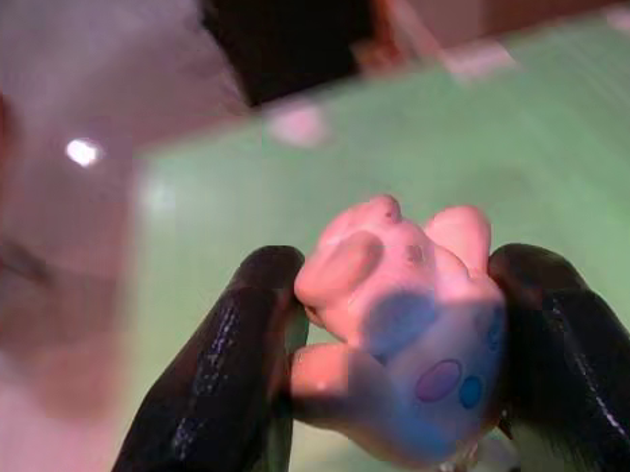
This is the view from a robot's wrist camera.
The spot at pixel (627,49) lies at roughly 34.7 centimetres from the camera.
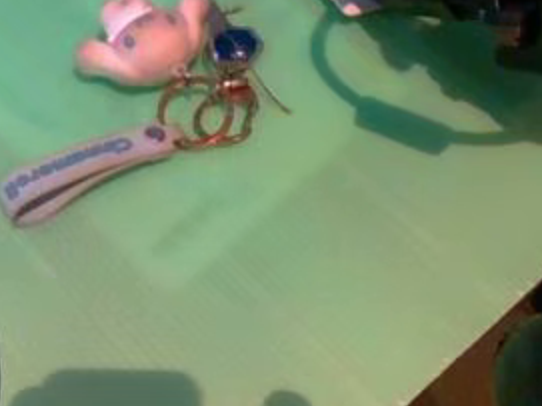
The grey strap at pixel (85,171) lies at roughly 27.9 centimetres from the camera.
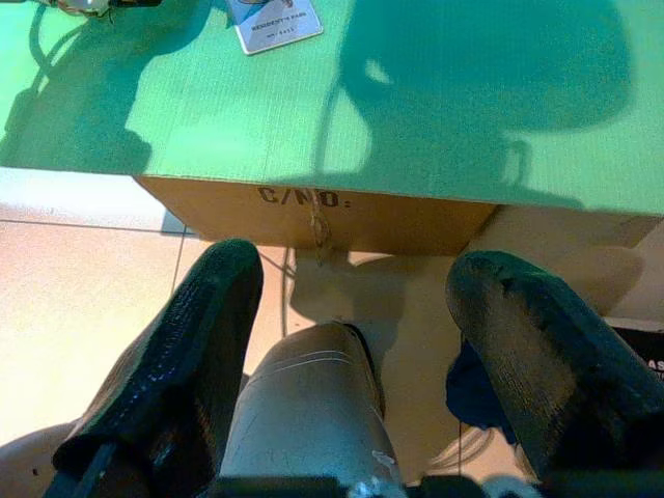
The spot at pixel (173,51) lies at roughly 27.6 centimetres from the camera.
